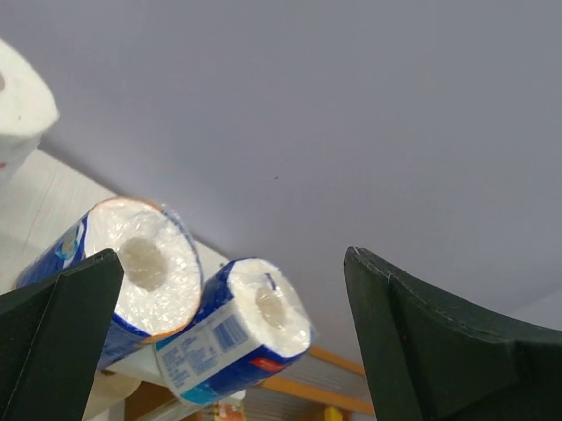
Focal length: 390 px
hand lateral shift for the roll at x=250, y=330 ... 7 mm right
the roll at x=250, y=330 ahead of fingertips along the approach axis ... 41 mm
